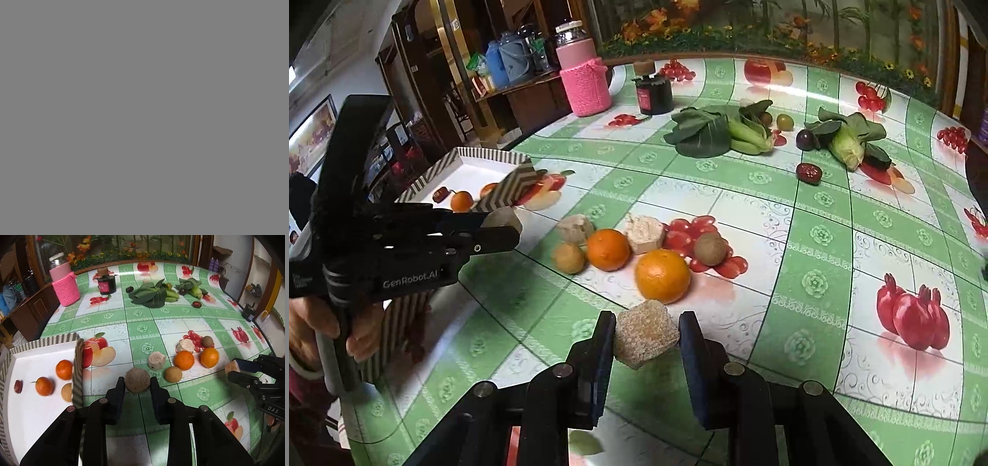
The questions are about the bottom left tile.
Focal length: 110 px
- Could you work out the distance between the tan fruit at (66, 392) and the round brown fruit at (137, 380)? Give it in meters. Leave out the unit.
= 0.096
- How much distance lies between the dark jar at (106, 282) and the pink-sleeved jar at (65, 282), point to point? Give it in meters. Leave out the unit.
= 0.130
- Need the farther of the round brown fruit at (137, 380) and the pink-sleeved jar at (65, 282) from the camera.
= pink-sleeved jar
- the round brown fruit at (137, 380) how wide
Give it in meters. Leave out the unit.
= 0.026
